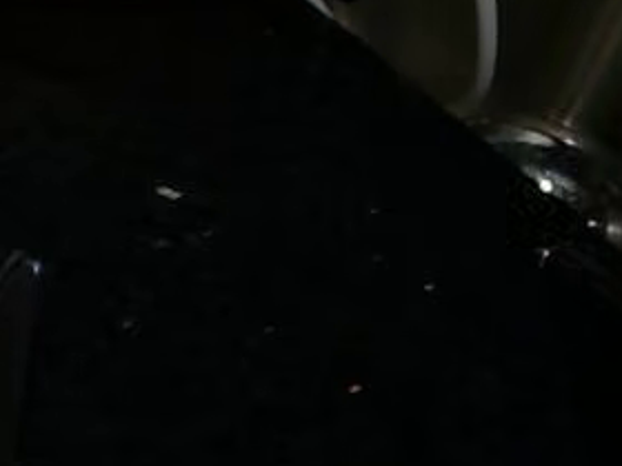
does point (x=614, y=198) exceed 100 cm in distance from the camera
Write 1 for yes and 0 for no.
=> 0
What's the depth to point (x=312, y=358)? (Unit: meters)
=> Around 0.18 m
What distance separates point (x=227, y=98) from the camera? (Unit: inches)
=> Around 10 in
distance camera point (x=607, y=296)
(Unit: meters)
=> Around 0.09 m
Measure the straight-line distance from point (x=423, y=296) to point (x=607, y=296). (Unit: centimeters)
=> Around 12 cm
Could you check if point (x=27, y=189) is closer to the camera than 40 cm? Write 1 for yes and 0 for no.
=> 1
